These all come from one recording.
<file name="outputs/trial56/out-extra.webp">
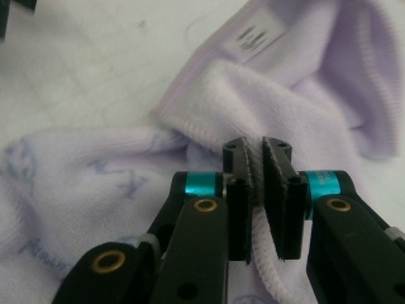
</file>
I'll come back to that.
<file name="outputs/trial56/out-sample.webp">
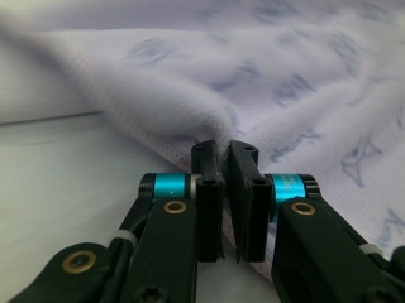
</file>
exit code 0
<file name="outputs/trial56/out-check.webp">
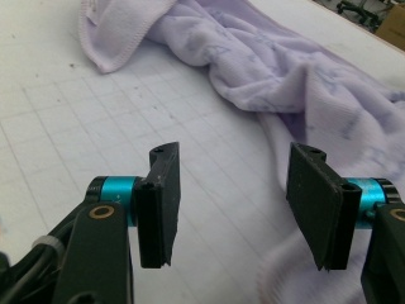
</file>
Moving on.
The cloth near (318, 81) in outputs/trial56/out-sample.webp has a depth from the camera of 7 in.
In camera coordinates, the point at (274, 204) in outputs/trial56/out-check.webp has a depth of 7 in.
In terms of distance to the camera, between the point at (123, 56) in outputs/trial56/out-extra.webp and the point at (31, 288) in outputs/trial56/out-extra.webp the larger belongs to the point at (123, 56) in outputs/trial56/out-extra.webp.
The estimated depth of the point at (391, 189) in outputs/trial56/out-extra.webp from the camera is 6 in.
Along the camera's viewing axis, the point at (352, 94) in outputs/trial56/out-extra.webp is 6 in out.
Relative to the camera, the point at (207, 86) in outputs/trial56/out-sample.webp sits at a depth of 5 in.
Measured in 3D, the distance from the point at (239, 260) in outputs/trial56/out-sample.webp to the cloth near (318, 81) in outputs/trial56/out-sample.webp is 5 in.
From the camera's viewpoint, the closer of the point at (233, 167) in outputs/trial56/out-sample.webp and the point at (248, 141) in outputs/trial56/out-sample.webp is the point at (233, 167) in outputs/trial56/out-sample.webp.
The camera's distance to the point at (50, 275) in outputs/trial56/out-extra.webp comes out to 4 in.
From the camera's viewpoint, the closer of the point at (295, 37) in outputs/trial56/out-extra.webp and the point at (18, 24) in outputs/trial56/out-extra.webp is the point at (295, 37) in outputs/trial56/out-extra.webp.
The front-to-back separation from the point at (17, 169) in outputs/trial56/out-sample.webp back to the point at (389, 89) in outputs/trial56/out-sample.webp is 3 in.
